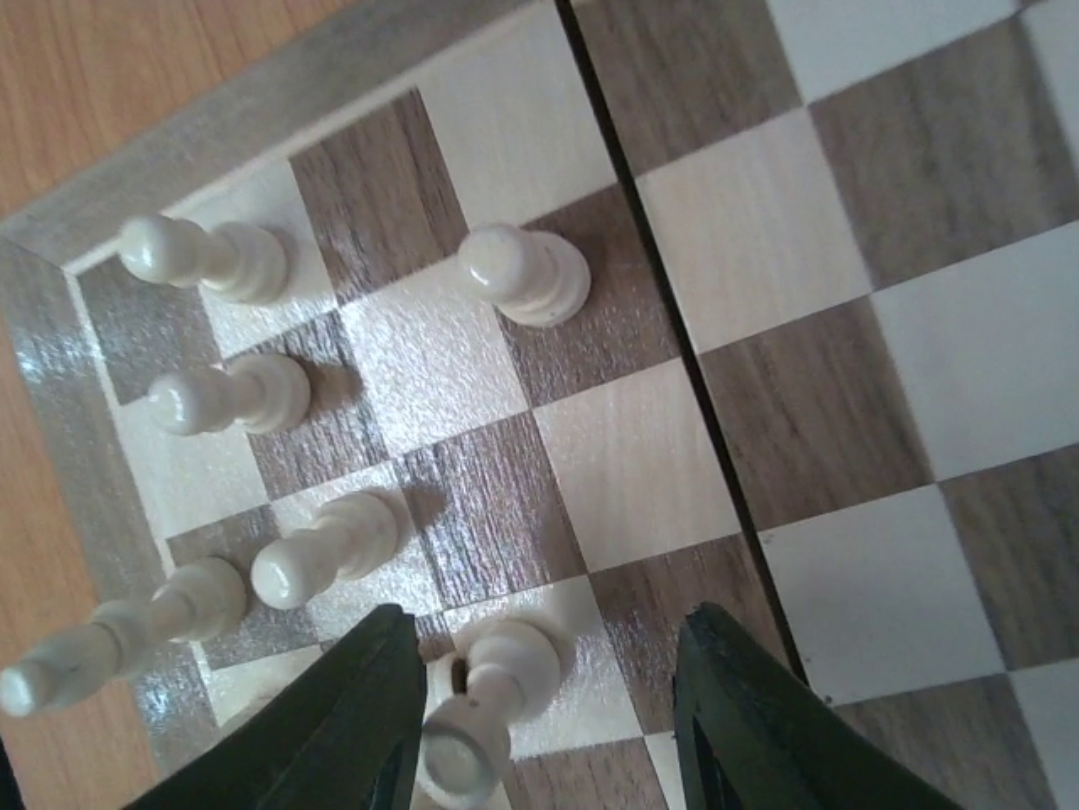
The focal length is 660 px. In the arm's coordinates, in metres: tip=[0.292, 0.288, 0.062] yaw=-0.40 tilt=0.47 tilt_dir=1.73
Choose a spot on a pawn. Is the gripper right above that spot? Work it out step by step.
Pawn: at (530, 274)
Spot straight below the gripper: (581, 589)
Gap right in the picture ~ -0.001 m
Gap up in the picture ~ 0.052 m
Picture right, in the arm's axes = (cos(yaw), sin(yaw)) = (cos(-0.40), sin(-0.40)) = (0.921, -0.389)
Picture up, in the arm's axes = (-sin(yaw), cos(yaw)) = (0.389, 0.921)
Move = gap right * picture right + gap up * picture up = -0.001 * (0.921, -0.389) + 0.052 * (0.389, 0.921) = (0.019, 0.048) m
New position = tip + move = (0.292, 0.288) + (0.019, 0.048) = (0.311, 0.336) m
Length of the move = sqrt(0.019**2 + 0.048**2) = 0.052 m
Lined up (within 0.02 m)? 0.052 >= 0.02, so no
